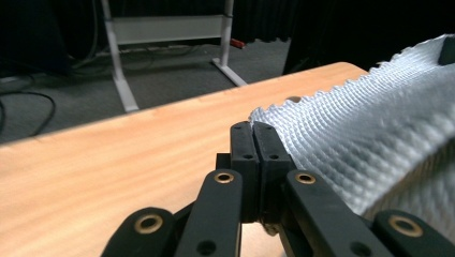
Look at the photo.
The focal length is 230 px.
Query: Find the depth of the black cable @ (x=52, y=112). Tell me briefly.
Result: From where the picture was taken, the black cable @ (x=52, y=112) is about 1.19 metres away.
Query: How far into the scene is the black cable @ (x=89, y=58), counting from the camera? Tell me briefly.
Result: The black cable @ (x=89, y=58) lies at roughly 1.56 metres from the camera.
